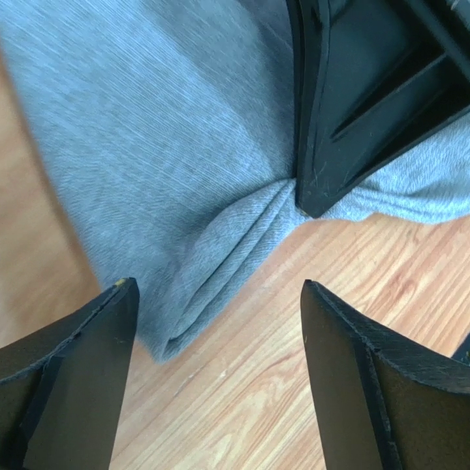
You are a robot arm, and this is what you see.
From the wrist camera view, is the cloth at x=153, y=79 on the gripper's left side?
Yes

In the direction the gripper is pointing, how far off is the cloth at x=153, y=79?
~83 mm

